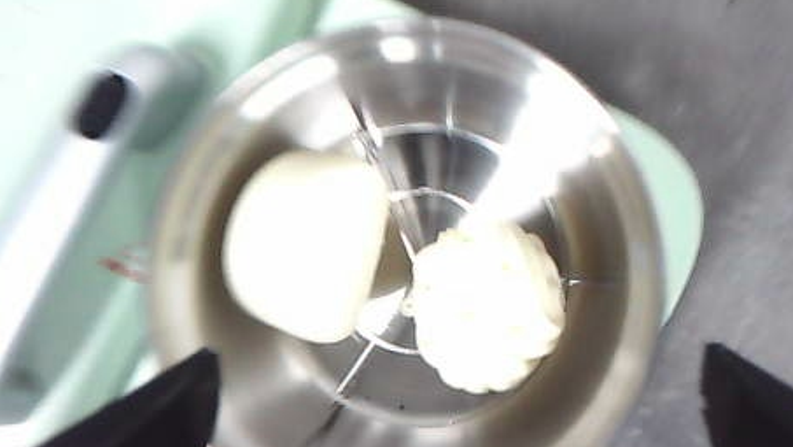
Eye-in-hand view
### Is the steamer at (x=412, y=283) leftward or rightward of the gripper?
From the hand's current position, the steamer at (x=412, y=283) is to the left.

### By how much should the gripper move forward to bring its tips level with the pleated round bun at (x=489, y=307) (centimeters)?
Ignoring sideways offset, the pleated round bun at (x=489, y=307) is ahead of the fingertips along the approach axis by 11.4 centimeters.

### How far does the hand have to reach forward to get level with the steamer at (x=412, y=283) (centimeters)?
Projected onto the approach axis, the distance from the fingertips to the steamer at (x=412, y=283) comes to 14.4 centimeters.

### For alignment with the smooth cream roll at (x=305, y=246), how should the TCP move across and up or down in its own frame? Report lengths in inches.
The in-plane displacement from the gripper axis to the smooth cream roll at (x=305, y=246) amounts to 2.0 inches to the left and 1.5 inches down.

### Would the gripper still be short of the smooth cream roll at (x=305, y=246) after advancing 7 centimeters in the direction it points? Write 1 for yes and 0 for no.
1

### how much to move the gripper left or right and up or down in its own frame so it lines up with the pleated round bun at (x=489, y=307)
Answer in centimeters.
Aligning the claw with the pleated round bun at (x=489, y=307) in the gripper's frame takes 0.8 centimeters to the right and 5.5 centimeters down.

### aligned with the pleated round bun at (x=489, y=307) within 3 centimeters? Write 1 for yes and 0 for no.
0

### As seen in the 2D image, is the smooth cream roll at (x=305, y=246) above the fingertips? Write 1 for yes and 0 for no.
1.

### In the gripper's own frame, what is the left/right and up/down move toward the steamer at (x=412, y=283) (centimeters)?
The alignment correction needed for the steamer at (x=412, y=283) in the gripper's frame is 1.8 centimeters to the left and 6.2 centimeters down.

